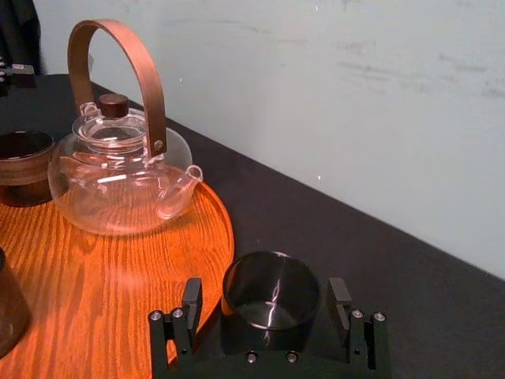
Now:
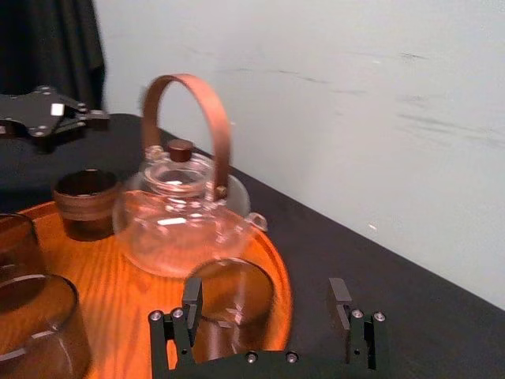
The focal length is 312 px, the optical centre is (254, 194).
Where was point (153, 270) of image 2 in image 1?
[97, 230]
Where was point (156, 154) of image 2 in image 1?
[89, 110]
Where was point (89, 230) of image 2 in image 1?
[25, 195]
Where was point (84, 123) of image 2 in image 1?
[3, 79]
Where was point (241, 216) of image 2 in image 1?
[182, 170]
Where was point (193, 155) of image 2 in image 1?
[130, 110]
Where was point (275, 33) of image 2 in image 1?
out of view
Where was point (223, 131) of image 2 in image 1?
[152, 82]
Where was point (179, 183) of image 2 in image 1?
[115, 139]
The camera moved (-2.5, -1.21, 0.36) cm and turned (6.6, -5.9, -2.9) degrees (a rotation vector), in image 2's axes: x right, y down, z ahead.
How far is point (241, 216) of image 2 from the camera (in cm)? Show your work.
In image 1: (182, 170)
Lens distortion: small
Corrected for the turn = (182, 170) rotated by (-6.6, 5.9, 2.9) degrees = (216, 203)
Parallax in x = 216 − 241 = -25 px
Pixels from centre = 216 − 254 = -38 px
Depth = (focal length × move right − pixels from centre × move ahead) ÷ parallax = (312 × (-2.5) − (-38) × 0.36) ÷ (-25) = (-780 − (-13.68)) ÷ (-25) = -766.32 ÷ (-25) = 30.7 cm
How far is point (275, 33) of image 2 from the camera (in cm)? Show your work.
In image 1: out of view, so can't triangulate
Estimated depth ≈ 45.1 cm
